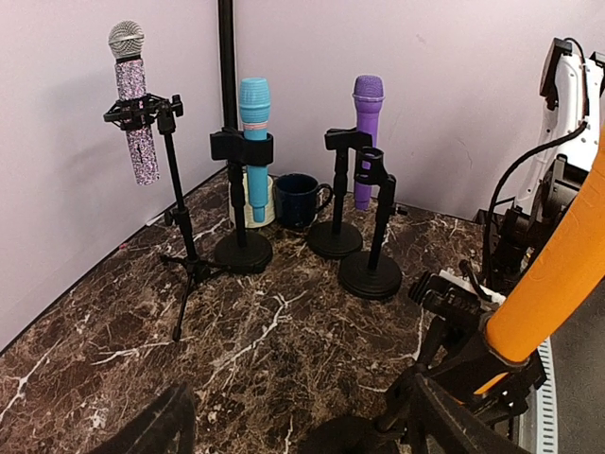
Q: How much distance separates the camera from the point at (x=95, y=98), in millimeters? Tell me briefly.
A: The range from the camera to the point at (x=95, y=98) is 492 mm.
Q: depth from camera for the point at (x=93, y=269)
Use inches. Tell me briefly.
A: In camera coordinates, the point at (x=93, y=269) has a depth of 22.7 in.
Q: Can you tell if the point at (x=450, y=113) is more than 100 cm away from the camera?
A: No
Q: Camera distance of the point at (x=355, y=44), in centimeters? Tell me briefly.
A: In camera coordinates, the point at (x=355, y=44) has a depth of 67.4 cm.
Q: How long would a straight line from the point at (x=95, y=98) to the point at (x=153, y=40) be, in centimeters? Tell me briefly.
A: The distance separating the point at (x=95, y=98) and the point at (x=153, y=40) is roughly 19.4 cm.
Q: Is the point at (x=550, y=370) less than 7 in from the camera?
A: No
